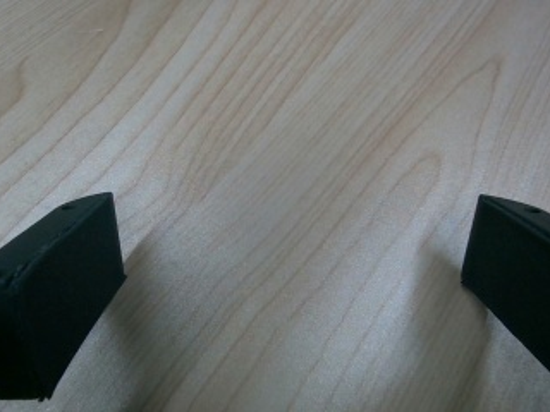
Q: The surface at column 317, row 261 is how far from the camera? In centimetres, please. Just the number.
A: 10.1
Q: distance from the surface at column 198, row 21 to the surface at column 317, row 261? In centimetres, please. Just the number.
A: 9.9
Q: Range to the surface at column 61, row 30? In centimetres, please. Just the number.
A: 13.3
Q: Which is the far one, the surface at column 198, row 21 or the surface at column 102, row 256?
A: surface at column 198, row 21
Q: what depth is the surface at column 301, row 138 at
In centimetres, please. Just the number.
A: 11.8
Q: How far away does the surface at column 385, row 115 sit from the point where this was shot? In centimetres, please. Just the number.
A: 12.3
